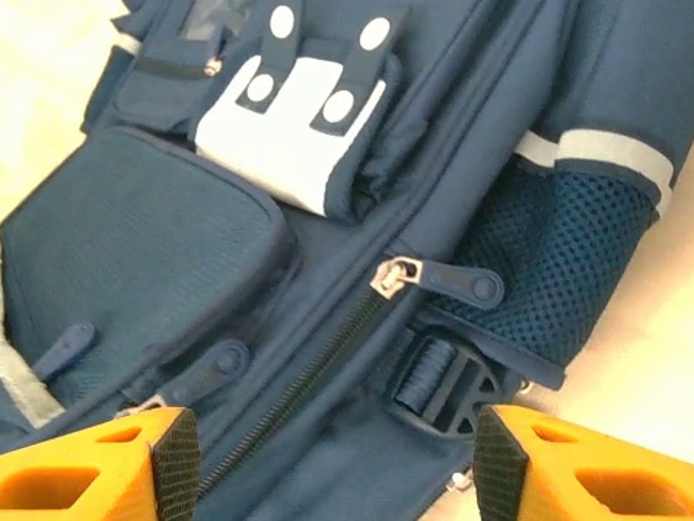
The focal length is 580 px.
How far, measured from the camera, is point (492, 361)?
0.20 metres

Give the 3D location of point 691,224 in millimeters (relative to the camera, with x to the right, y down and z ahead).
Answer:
(139, -15, 233)

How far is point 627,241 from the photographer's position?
0.20 meters

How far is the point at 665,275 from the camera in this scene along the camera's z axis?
23.5 centimetres

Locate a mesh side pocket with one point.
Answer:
(556,264)

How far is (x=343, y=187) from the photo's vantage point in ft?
0.68

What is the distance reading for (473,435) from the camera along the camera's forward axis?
0.627 feet

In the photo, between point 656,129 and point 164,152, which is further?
point 164,152

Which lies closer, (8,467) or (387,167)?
(8,467)

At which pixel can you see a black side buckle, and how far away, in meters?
(446, 383), 0.194 meters

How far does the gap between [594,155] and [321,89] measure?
112 mm

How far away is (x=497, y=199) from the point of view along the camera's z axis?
0.709ft

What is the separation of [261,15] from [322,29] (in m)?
0.05

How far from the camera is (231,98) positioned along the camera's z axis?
0.28 meters

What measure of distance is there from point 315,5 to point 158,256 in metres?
0.15

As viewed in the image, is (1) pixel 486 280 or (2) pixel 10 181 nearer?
(1) pixel 486 280

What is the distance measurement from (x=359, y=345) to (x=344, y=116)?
0.09 m

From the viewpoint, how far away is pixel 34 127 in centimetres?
57.0

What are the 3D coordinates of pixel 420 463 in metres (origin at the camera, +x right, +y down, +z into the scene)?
(0.026, 0.071, 0.208)
